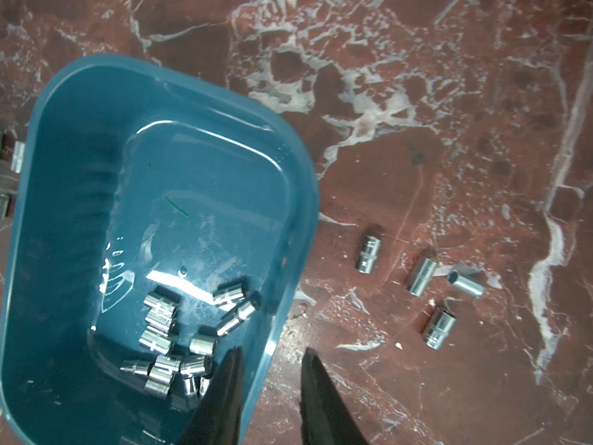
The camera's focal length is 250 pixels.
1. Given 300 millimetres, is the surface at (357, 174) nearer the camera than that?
Yes
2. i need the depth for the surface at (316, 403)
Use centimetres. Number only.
7.0
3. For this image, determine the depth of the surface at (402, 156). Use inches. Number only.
7.3
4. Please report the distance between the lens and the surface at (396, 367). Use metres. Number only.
0.209
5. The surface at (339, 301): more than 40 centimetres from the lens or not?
No
